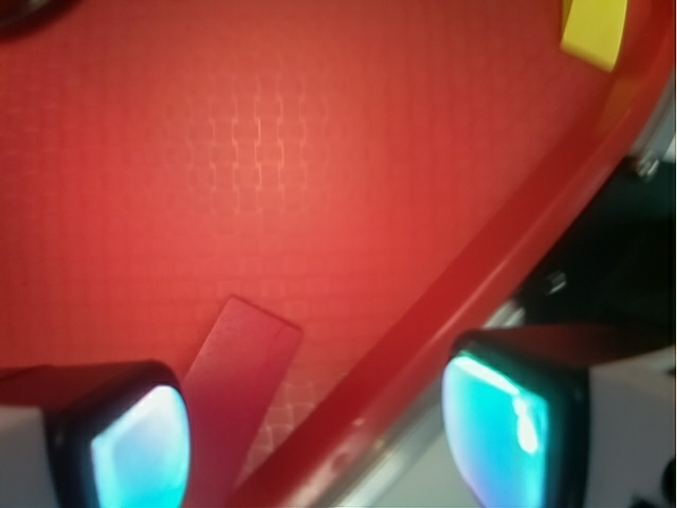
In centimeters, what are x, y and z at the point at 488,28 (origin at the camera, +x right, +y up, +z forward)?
(6.9, 9.5, 13.5)

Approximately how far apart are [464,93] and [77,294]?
173 mm

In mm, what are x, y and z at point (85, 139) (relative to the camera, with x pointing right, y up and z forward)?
(-92, 47, 130)

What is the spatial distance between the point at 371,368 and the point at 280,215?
0.219 ft

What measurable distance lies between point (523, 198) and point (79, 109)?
0.177 metres

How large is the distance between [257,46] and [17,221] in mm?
118

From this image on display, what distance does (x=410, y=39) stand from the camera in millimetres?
134

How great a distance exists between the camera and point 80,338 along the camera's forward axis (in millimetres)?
132

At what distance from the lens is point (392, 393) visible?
0.118 meters

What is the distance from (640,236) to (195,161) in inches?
6.68

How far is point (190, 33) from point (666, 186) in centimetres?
19.4

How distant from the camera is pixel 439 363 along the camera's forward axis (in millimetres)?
118

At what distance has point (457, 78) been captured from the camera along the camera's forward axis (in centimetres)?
13.6

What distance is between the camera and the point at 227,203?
133 millimetres

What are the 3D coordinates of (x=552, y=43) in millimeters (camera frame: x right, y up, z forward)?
(98, 91, 137)

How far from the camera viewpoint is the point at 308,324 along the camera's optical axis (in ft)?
0.440

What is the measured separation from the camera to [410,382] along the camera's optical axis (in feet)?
0.385

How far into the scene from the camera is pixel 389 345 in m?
0.130
